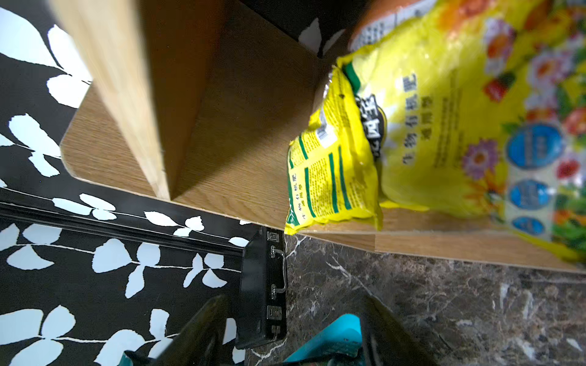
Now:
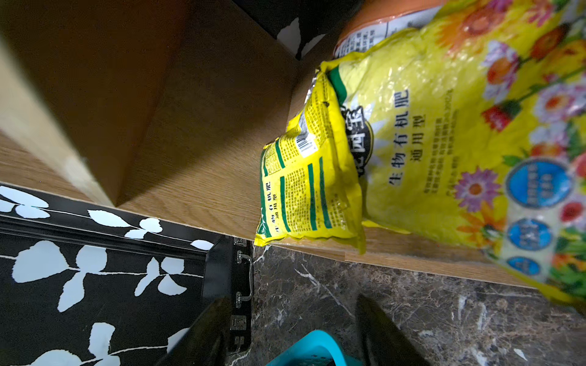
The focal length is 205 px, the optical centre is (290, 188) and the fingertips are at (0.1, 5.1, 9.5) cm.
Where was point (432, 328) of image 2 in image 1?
[471, 318]
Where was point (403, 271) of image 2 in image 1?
[437, 260]
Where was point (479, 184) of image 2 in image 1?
[483, 153]
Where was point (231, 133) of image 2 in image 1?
[260, 133]
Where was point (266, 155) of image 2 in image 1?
[291, 149]
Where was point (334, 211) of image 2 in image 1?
[352, 193]
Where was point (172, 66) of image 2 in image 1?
[209, 79]
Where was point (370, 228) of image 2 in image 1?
[390, 209]
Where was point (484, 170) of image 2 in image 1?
[487, 139]
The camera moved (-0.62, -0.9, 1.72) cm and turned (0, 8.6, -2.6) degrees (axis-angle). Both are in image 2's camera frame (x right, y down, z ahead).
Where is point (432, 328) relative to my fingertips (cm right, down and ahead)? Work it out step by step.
Match in image 1: (471, 318)
Lens distortion: small
With the camera's turn undone = (471, 318) rotated by (0, -8.6, 2.6) degrees = (417, 311)
Disparity in y = 311 - 328 = -17 px
Pixels from centre = 311 - 188 = 123 px
Depth = (focal length * move down - pixels from centre * move ahead) / disparity = (205 * (-0.9) - 123 * 1.72) / (-17) = (-184.5 - 211.56) / (-17) = -396.06 / (-17) = 23.3 cm
Right of the camera ~ 16.3 cm
Down from the camera ~ 14.9 cm
From the fingertips = (right, down, depth) - fingertips = (16.3, 14.9, 23.3) - (0.1, 5.1, 9.5) = (16.2, 9.8, 13.8) cm
Would the fingertips close on that exact spot? no
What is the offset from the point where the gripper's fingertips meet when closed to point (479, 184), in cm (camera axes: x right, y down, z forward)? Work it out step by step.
Match in image 1: (483, 153)
Lens distortion: small
With the camera's turn undone = (483, 153) rotated by (0, -8.6, 2.6) degrees = (433, 164)
Disparity in x = 433 - 479 = -46 px
Pixels from centre = 433 - 290 = 143 px
Depth = (focal length * move right - pixels from centre * move ahead) / disparity = (205 * (-0.62) - 143 * 1.72) / (-46) = (-127.1 - 245.96) / (-46) = -373.06 / (-46) = 8.1 cm
Right of the camera = (x - centre x) * depth / focal length = (479 - 290) * 8.1 / 205 = 7.5 cm
Down from the camera = (y - centre y) * depth / focal length = (184 - 188) * 8.1 / 205 = -0.2 cm
From the fingertips = (right, down, depth) - fingertips = (7.5, -0.2, 8.1) - (0.1, 5.1, 9.5) = (7.4, -5.3, -1.4) cm
Would the fingertips close on that exact spot? no
